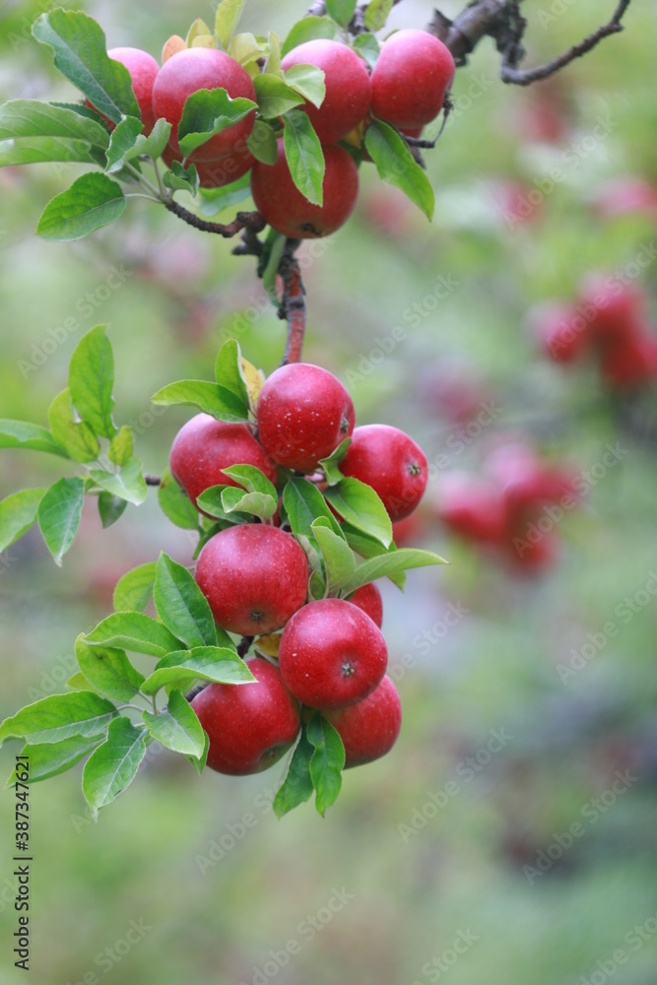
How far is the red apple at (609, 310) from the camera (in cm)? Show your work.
Endpoints: (582, 306), (643, 306)
Physical size ≈ 5.8 cm
Size in the image = 643 − 582 = 61 px
Focal length ≈ 4520 px
Depth = focal length × physical size ÷ size in the image = 4520 × 5.8 ÷ 61 = 429.8 cm
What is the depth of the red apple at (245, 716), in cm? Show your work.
Endpoints: (206, 763), (299, 709)
Physical size ≈ 6.3 cm
Size in the image = √((299 − 206)² + (763 − 709)²) = 108 px
Depth = focal length × physical size ÷ size in the image = 4520 × 6.3 ÷ 108 = 263.7 cm
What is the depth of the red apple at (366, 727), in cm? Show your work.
Endpoints: (386, 675), (345, 768)
Physical size ≈ 6.0 cm
Size in the image = √((386 − 345)² + (768 − 675)²) = 102 px
Depth = focal length × physical size ÷ size in the image = 4520 × 6.0 ÷ 102 = 265.9 cm
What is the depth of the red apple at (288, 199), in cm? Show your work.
Endpoints: (251, 189), (359, 189)
Physical size ≈ 6.5 cm
Size in the image = 359 − 251 = 108 px
Depth = focal length × physical size ÷ size in the image = 4520 × 6.5 ÷ 108 = 272.0 cm
